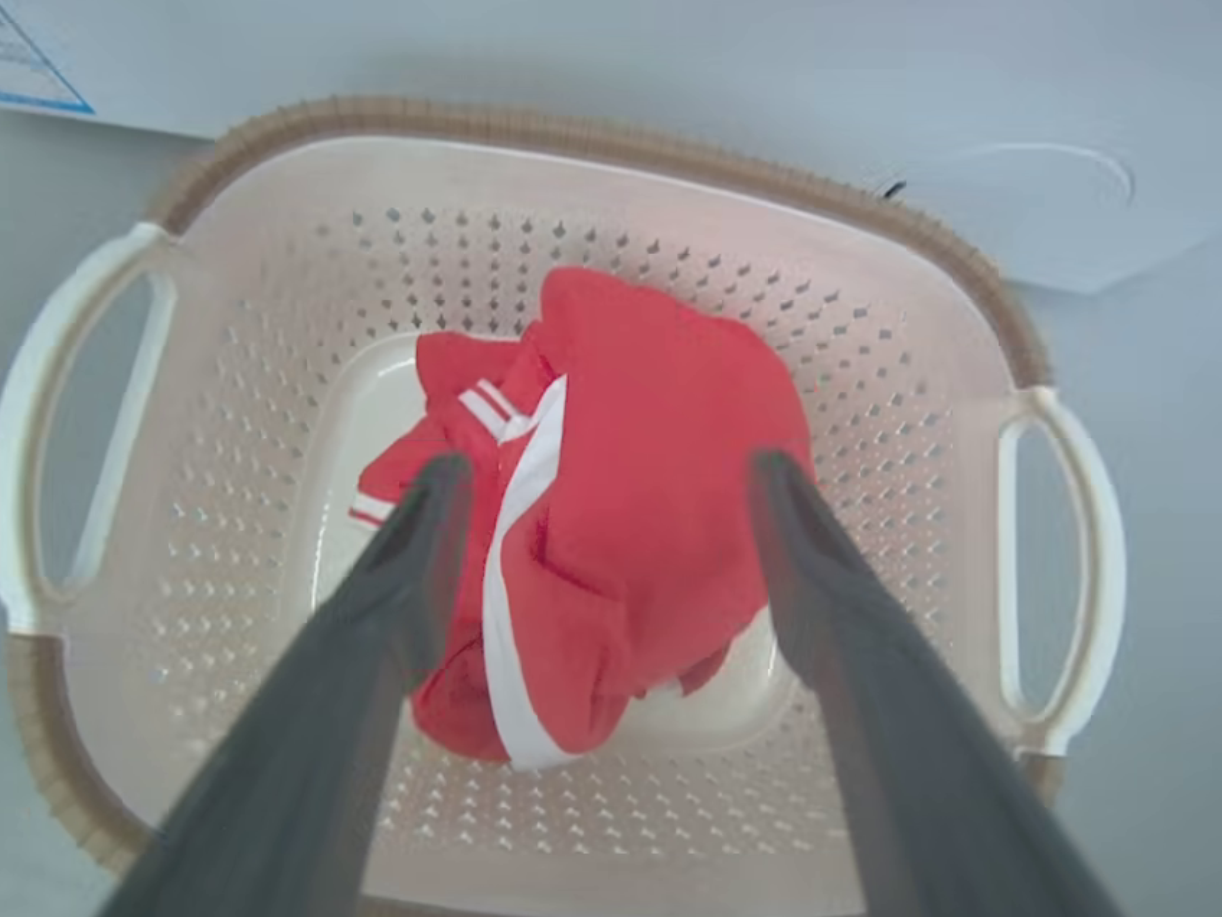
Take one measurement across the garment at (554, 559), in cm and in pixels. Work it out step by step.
True size ≈ 19.3 cm
Opposite edges: (475, 756), (662, 293)
Size in the image = √((662 − 475)² + (756 − 293)²) = 499 px
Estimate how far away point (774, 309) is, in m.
0.307
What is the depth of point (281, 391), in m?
0.308
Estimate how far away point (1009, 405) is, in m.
0.249
